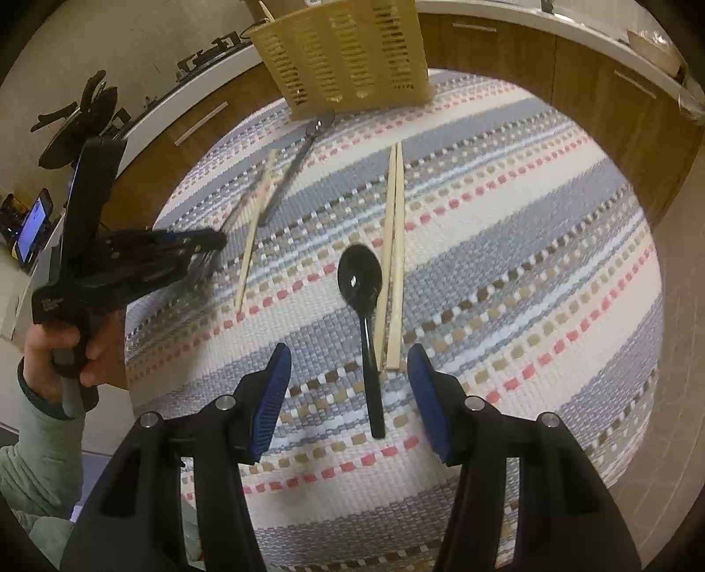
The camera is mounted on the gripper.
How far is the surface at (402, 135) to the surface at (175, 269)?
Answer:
24 centimetres
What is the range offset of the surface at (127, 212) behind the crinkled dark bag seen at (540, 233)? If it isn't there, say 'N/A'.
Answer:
N/A
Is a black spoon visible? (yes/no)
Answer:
Yes
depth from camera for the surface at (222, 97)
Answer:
44 centimetres
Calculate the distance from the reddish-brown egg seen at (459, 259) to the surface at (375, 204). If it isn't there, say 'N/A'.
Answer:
N/A
